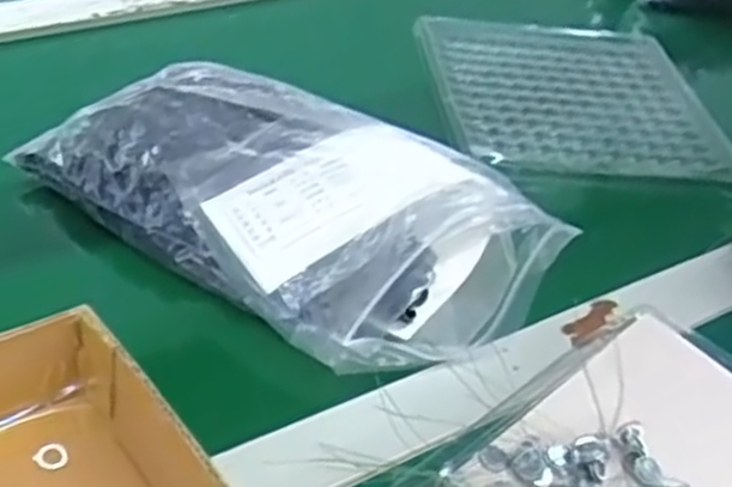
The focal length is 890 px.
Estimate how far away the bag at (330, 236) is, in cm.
51.1
